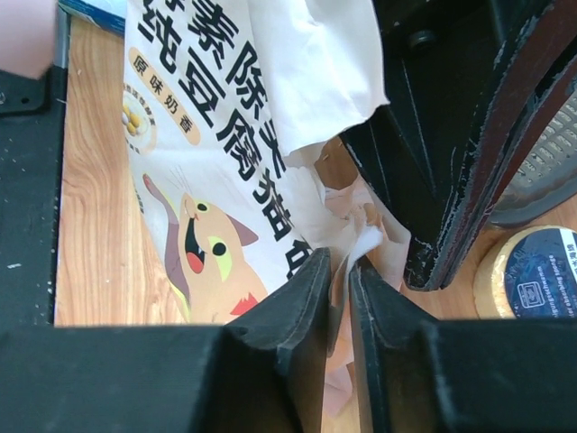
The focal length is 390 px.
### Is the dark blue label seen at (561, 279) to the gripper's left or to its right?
right

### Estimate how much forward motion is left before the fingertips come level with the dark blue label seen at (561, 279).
70 millimeters

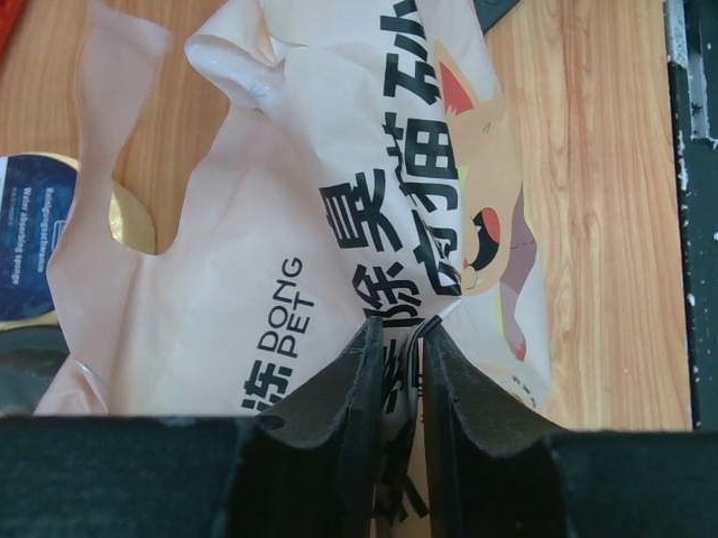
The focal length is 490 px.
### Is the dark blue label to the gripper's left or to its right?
left

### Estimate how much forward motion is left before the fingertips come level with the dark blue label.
112 millimeters

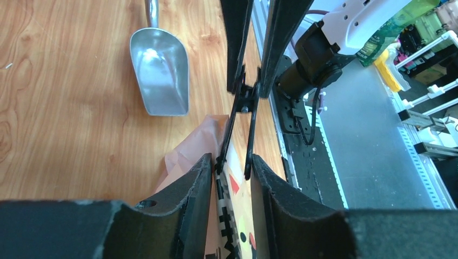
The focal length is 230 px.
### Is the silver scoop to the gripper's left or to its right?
left

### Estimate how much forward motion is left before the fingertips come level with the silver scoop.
235 millimeters

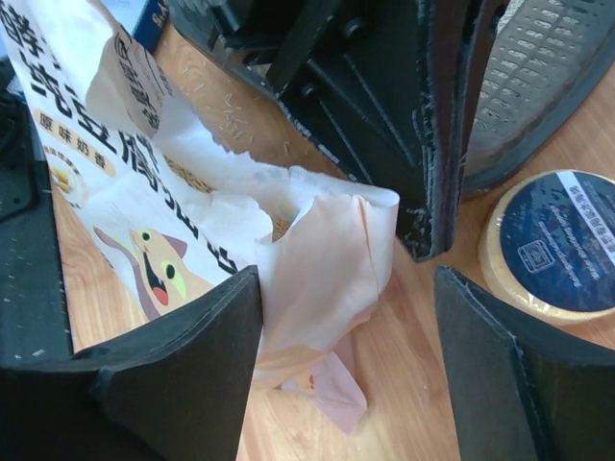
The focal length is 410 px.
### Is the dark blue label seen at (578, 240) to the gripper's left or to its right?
right

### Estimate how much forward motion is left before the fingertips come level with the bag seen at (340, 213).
9 millimeters

